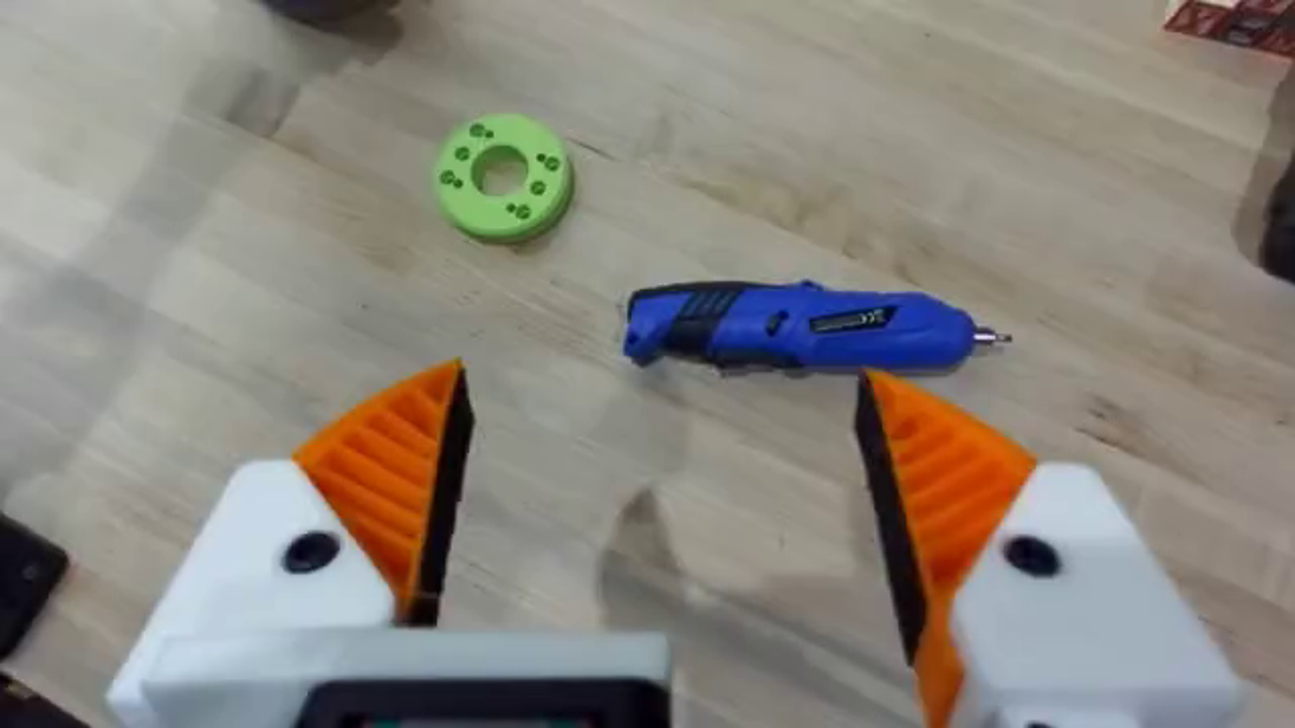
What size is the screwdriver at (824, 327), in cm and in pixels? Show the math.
Real size ≈ 22.1 cm
Opposite edges: (626, 323), (992, 331)
Apparent size = √((992 − 626)² + (331 − 323)²) = 366 px
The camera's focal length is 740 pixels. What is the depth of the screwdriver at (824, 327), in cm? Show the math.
Depth = focal length × real size / apparent size = 740 × 22.1 / 366 = 44.7 cm
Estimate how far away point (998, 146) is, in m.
0.493
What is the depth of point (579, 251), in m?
0.487
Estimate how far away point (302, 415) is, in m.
0.467
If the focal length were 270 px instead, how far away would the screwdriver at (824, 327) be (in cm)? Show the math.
Depth = focal length × real size / apparent size = 270 × 22.1 / 366 = 16.3 cm
